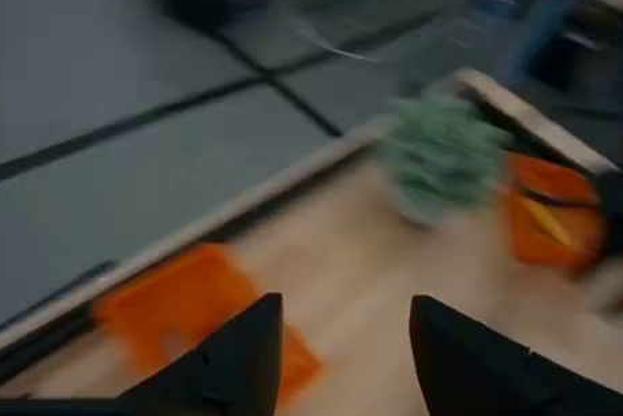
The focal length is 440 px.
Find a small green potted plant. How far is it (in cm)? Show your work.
Position in the image: (446, 155)
Edge pixels: (429, 92), (461, 208)
Apparent span = √((461 - 429)² + (208 - 92)²) = 120 px
Real span ≈ 13.8 cm
Depth = focal length × real span / apparent span = 440 × 13.8 / 120 = 50.6 cm
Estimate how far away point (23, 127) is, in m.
1.531
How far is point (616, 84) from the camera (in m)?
2.480
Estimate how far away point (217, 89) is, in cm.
195.7
